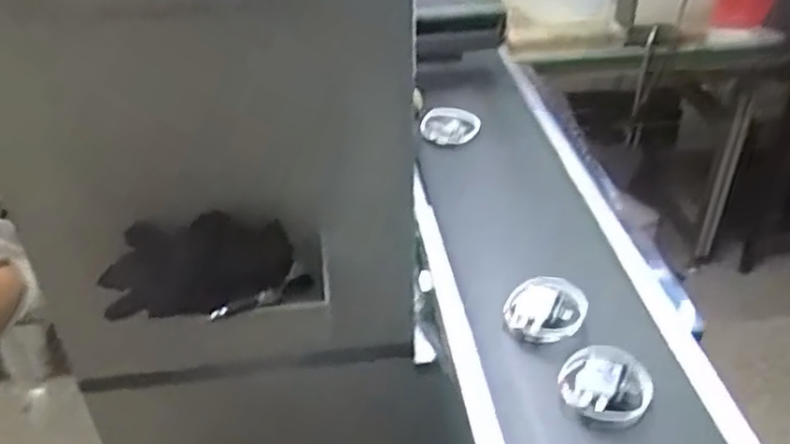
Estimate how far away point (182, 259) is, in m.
0.62
